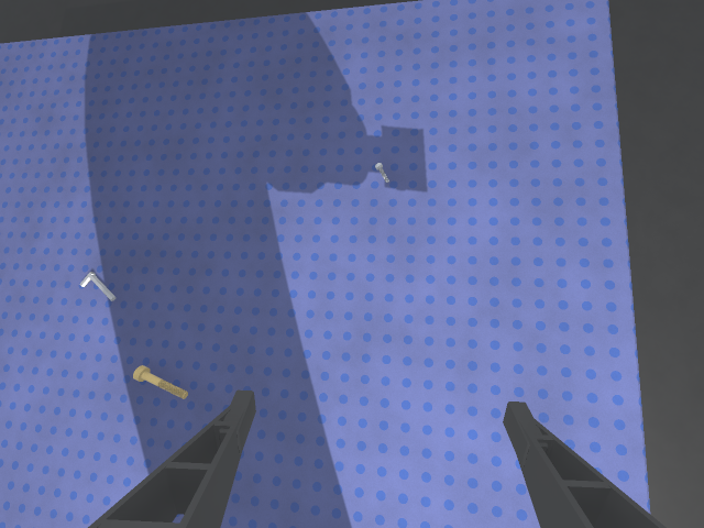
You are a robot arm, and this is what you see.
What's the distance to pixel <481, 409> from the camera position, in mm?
around 252 mm
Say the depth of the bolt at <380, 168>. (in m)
around 0.295 m
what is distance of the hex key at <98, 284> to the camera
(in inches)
around 12.6 in
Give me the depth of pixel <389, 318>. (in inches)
around 10.8 in
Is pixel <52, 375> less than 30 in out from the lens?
yes
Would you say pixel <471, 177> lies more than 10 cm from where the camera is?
yes
